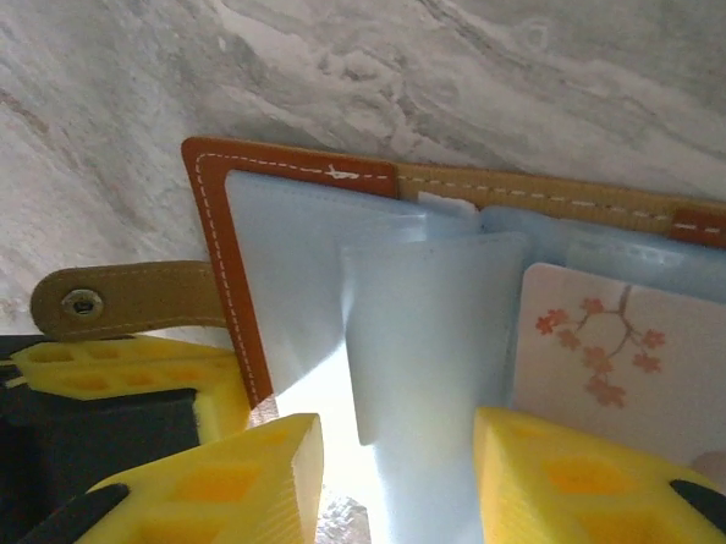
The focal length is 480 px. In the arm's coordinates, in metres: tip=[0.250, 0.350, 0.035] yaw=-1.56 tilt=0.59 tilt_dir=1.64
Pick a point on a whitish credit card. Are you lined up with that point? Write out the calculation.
Whitish credit card: pixel (636, 362)
Spot straight below the gripper: (412, 415)
Offset right in the picture ≈ 0.035 m
Offset up in the picture ≈ 0.025 m
Picture right, in the arm's axes = (cos(yaw), sin(yaw)) = (cos(-1.56), sin(-1.56)) = (0.011, -1.000)
Picture up, in the arm's axes = (-sin(yaw), cos(yaw)) = (1.000, 0.011)
Move = offset right * picture right + offset up * picture up = 0.035 * (0.011, -1.000) + 0.025 * (1.000, 0.011) = (0.025, -0.035) m
New position = tip + move = (0.250, 0.350) + (0.025, -0.035) = (0.275, 0.315) m
Distance to move = sqrt(0.025^2 + (-0.035)^2) = 0.043 m
Lined up (within 0.02 m)? 0.043 >= 0.02, so no
